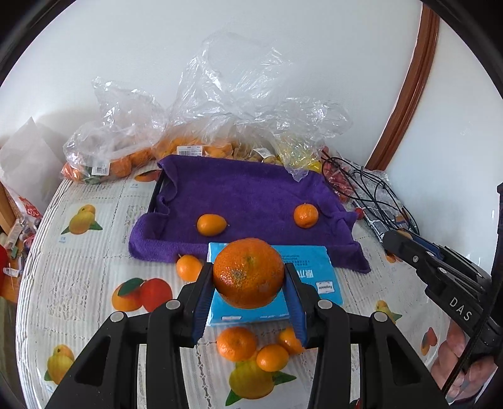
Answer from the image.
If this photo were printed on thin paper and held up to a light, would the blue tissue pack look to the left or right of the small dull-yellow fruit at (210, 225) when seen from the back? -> left
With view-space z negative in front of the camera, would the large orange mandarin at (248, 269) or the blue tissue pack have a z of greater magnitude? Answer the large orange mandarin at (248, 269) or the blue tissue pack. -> the blue tissue pack
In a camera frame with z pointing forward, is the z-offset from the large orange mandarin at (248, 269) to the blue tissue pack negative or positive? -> positive
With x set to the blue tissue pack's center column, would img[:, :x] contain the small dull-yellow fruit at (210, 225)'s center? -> yes
